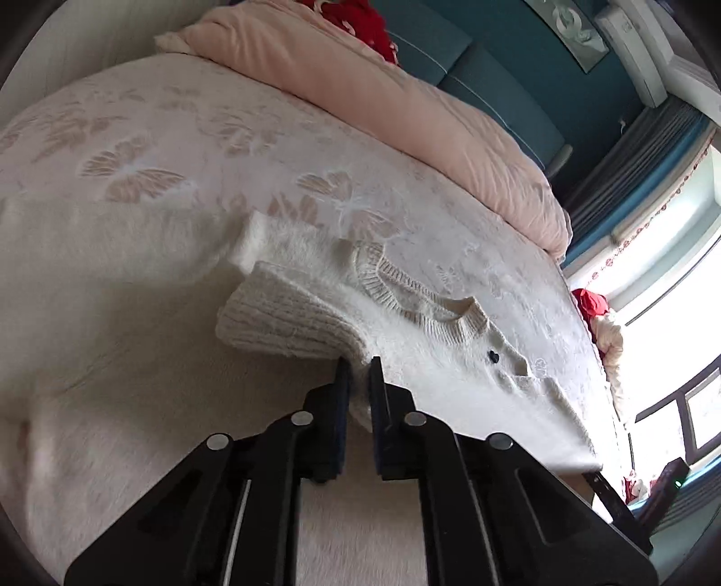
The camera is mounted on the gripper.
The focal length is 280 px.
What's the 3D distance the spot at pixel (209, 218) to the spot at pixel (172, 219)?
Options: 0.03 metres | 0.06 metres | 0.02 metres | 0.12 metres

0.03 metres

nearer the camera? the small cream knitted sweater @ (433, 356) or the pink duvet @ (406, 104)
Options: the pink duvet | the small cream knitted sweater

the small cream knitted sweater

Check whether the distance from the camera to the spot at pixel (199, 382) is below 0.2 metres.
Options: Yes | No

Yes

If you measured from the camera, would the spot at pixel (574, 338) or the spot at pixel (172, 219) be closer?
Options: the spot at pixel (172, 219) | the spot at pixel (574, 338)

the spot at pixel (172, 219)

Depth reading at the spot at pixel (187, 374)?
Options: 0.13 metres | 0.07 metres

0.13 metres

